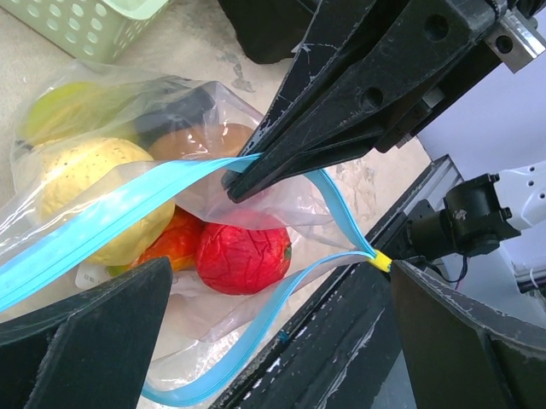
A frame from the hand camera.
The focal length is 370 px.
left or right of the jaws: the basket located at column 92, row 27
left

how far do I still have to push forward to be even with the yellow fruit located at column 75, row 166
around 59mm

Please say if the yellow fruit located at column 75, row 166 is on the left or right of the tool.
left

